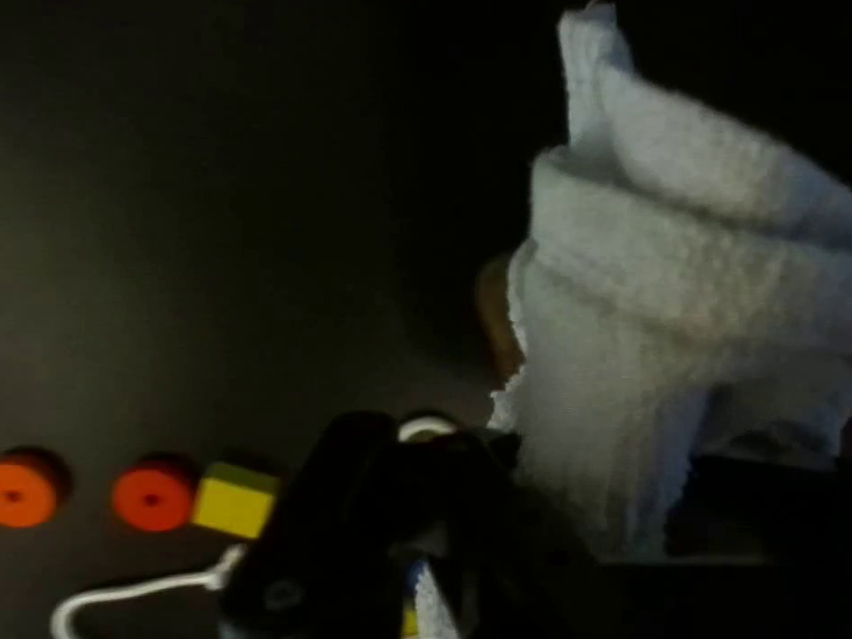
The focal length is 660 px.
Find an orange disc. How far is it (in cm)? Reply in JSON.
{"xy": [154, 492], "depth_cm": 33.0}
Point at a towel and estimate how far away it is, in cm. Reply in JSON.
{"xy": [717, 286], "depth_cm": 10.8}
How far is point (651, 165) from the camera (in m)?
0.117
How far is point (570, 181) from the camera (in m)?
0.122
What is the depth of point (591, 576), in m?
0.085
